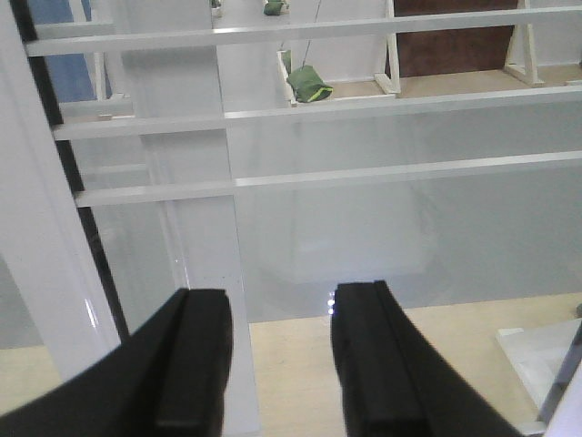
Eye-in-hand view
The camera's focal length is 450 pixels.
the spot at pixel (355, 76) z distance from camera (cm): 36.6
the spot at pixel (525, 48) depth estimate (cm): 36.8
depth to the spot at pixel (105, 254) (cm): 43.3
